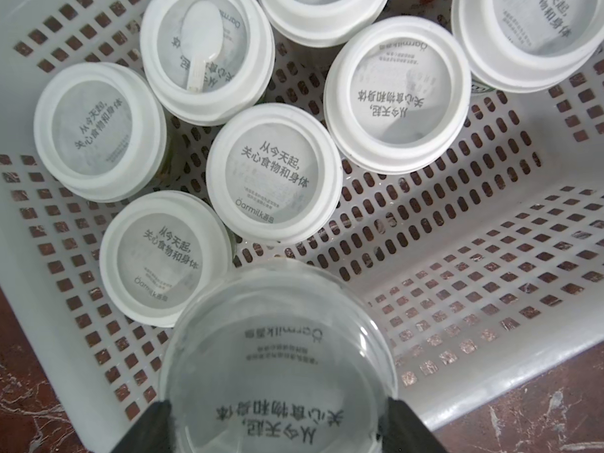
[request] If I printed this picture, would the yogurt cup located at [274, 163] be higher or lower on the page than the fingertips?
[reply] The yogurt cup located at [274, 163] is higher in the picture.
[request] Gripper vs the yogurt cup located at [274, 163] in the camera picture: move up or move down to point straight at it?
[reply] Go up to aim at the yogurt cup located at [274, 163].
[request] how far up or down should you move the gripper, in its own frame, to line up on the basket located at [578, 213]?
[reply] I'd say 0.8 cm up.
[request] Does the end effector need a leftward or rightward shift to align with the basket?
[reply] From what I can see, right.
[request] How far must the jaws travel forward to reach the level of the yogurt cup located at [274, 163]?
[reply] Approx. 11.1 cm.
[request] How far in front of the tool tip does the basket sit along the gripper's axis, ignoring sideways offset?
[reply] It's 11.0 cm.
